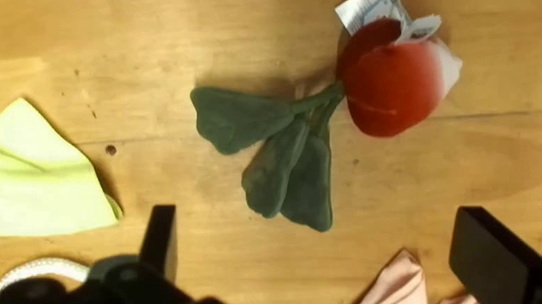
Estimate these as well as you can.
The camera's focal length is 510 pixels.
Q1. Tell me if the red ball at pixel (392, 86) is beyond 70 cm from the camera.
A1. no

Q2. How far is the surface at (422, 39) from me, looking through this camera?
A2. approx. 33.7 cm

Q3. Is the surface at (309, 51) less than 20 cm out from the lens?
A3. no

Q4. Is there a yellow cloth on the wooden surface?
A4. Yes, there is.

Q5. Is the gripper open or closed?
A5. It is open.

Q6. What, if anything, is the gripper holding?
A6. The gripper isn't holding anything.

